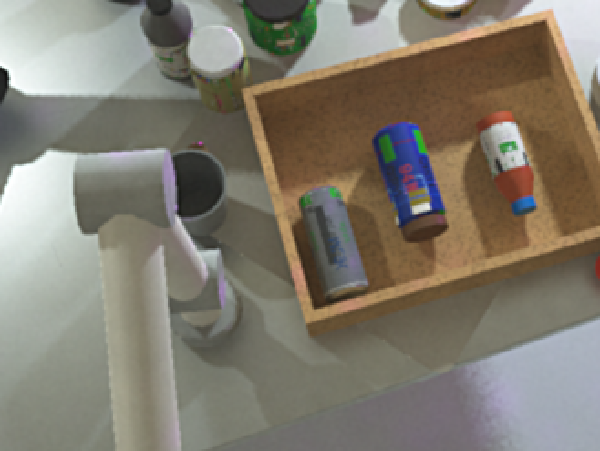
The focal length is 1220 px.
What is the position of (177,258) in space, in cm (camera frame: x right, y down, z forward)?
(-11.3, 3.0, 118.1)

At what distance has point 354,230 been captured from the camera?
4.935ft

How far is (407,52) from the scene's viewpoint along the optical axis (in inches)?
58.75

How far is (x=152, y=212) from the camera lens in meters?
1.010

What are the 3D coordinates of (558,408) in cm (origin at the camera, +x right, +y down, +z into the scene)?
(46.7, 33.3, 219.6)

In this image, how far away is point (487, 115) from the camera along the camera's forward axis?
1.488 meters

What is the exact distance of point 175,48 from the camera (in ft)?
4.893

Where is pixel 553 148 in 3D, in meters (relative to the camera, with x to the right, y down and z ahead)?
(0.319, -0.096, 1.518)

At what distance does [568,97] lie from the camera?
1.496 m

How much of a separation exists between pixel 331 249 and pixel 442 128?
226mm

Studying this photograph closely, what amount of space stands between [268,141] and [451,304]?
0.307 m

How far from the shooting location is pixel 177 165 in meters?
1.464

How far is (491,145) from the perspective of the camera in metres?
1.481

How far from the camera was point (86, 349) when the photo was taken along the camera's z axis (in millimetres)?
1488
